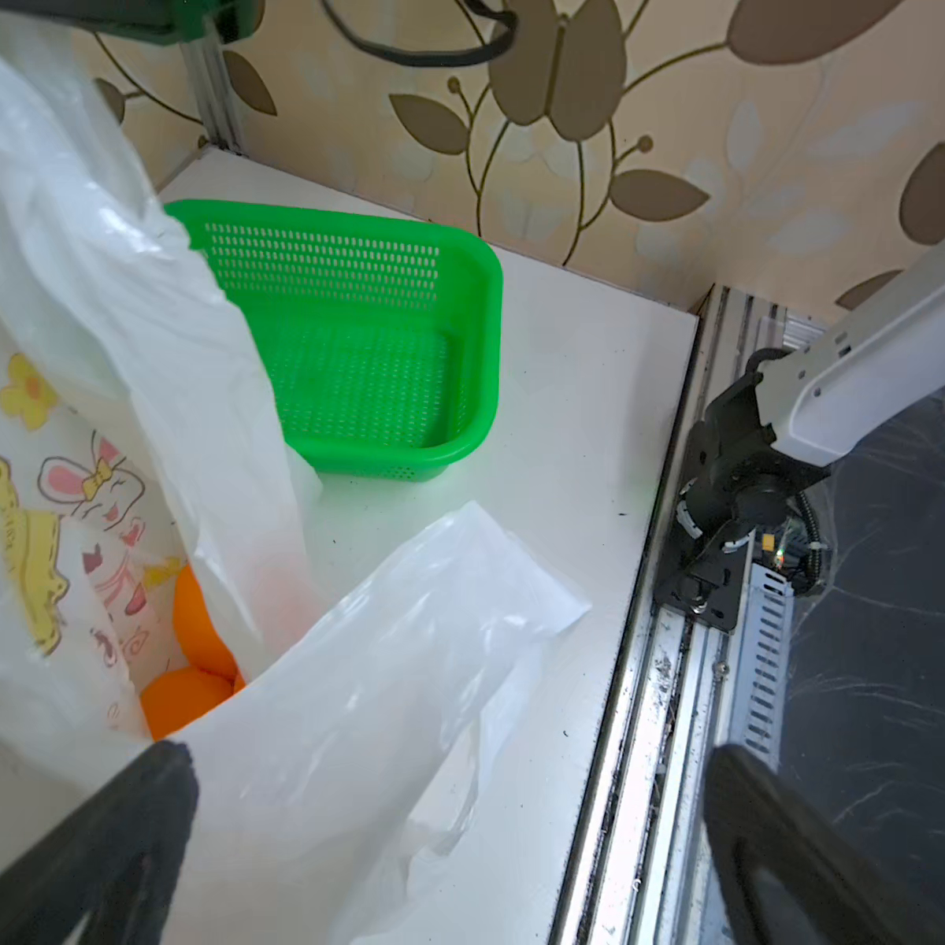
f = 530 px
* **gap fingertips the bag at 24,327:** 21 cm
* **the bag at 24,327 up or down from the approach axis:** up
